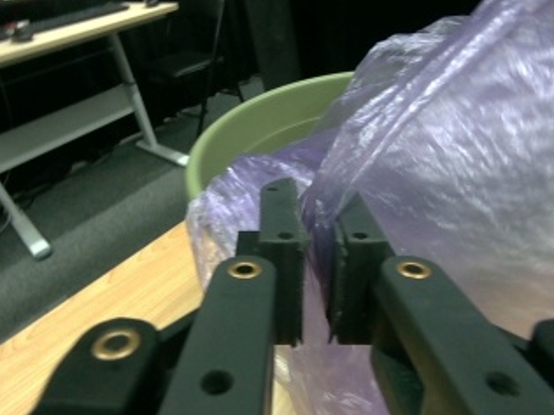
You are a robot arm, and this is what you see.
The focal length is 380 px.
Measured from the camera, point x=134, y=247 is 1490 mm away.
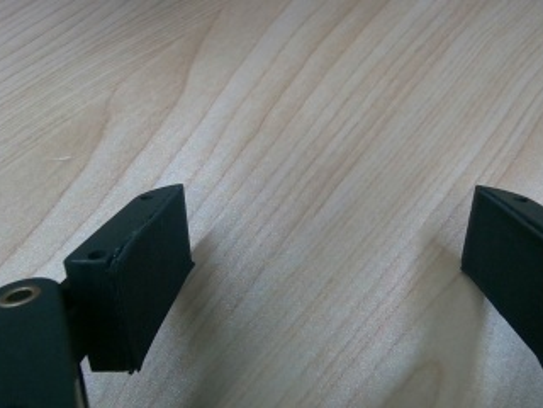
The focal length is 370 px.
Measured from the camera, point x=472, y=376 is 87 mm away.
